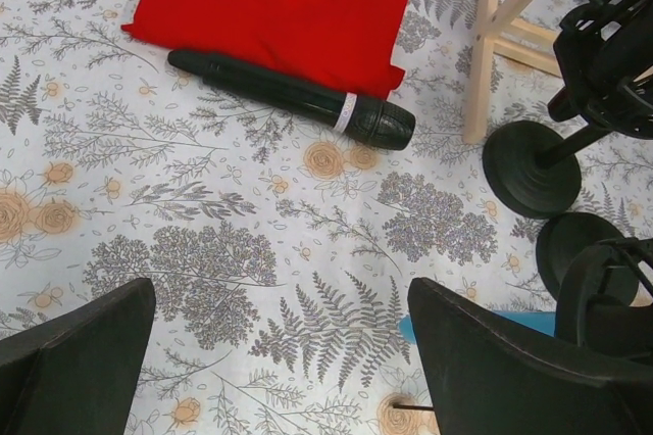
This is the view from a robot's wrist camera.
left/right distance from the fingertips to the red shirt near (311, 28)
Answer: 0.022 metres right
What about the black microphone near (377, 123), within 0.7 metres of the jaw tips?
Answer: yep
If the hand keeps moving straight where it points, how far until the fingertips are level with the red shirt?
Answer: about 0.339 metres
